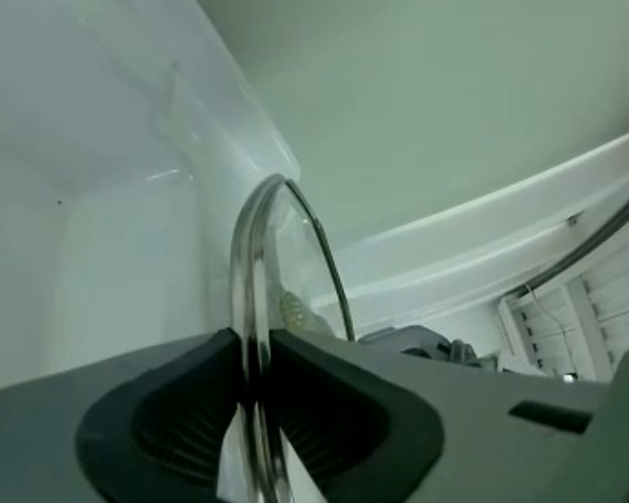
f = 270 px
<question>If I'm looking through this camera, how far away is the surface at (75,55)? Report lengths in millimetres.</question>
<answer>118 millimetres</answer>
<question>Find which of the surface at (469,28) and the surface at (423,216) lies farther from the camera.</question>
<answer>the surface at (423,216)</answer>
<question>Tell me the distance between the camera and the surface at (373,187). Report lengths in millimetres.</question>
<answer>870 millimetres</answer>
<question>Depth reading at the surface at (170,125)? Report lengths in millimetres.</question>
<answer>222 millimetres</answer>
